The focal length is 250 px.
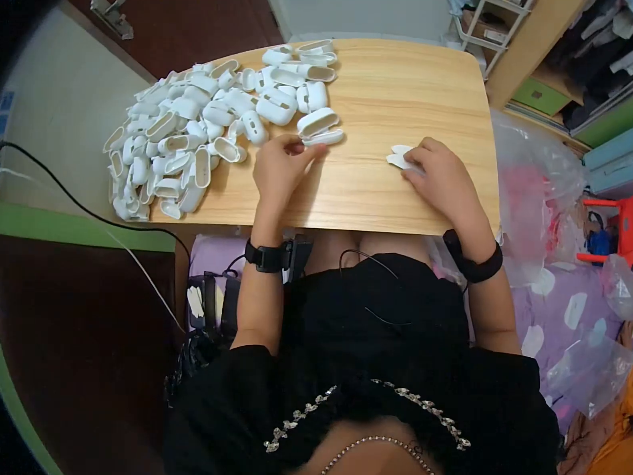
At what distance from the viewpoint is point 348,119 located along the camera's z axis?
37.5 cm

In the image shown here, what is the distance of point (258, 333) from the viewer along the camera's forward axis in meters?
0.318

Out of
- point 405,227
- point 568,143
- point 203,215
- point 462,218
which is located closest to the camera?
point 462,218

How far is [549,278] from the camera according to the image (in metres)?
0.419

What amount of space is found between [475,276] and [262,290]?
287 mm

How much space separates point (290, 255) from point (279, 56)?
378 millimetres

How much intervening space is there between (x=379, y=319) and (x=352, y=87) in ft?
1.362

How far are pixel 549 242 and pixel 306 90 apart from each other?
100.8 cm

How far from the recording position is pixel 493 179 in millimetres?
322

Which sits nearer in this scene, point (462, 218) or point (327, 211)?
point (462, 218)

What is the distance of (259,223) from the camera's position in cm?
32.2

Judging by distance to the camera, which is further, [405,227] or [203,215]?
[203,215]

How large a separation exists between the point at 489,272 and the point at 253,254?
31.2cm

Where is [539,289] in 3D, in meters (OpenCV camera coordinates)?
(0.567, 0.131, 0.426)

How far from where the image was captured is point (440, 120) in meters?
0.344

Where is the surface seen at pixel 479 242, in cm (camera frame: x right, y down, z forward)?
(18.9, 0.4, 24.3)

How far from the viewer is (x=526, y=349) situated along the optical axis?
42.1 centimetres

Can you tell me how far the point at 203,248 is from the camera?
0.573m

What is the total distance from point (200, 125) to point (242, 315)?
0.340 metres

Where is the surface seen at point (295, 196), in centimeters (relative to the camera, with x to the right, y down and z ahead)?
(-3.3, -6.4, 38.4)

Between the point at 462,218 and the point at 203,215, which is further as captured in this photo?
the point at 203,215

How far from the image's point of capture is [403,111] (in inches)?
14.02

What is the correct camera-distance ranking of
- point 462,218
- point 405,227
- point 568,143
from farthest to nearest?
1. point 568,143
2. point 405,227
3. point 462,218
